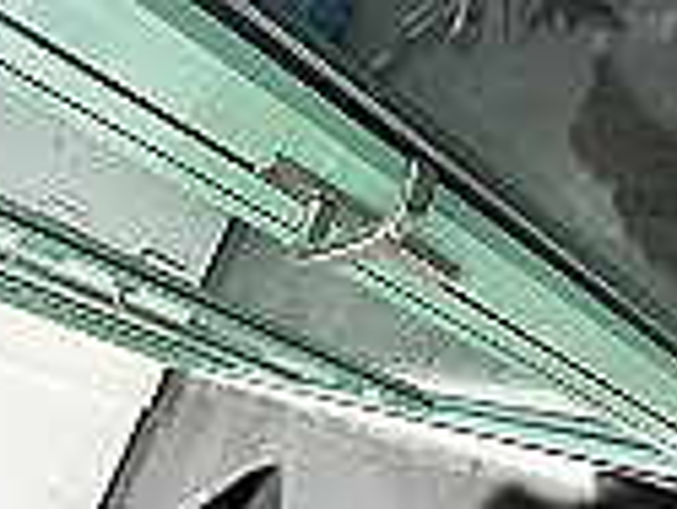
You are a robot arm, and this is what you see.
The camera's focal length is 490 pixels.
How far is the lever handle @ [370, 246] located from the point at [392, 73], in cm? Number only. 11
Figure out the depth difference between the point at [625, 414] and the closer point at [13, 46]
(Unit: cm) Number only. 34
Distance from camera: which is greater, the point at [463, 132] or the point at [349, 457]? point at [349, 457]
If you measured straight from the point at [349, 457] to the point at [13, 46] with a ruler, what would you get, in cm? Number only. 178
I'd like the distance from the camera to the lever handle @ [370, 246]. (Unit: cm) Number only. 30
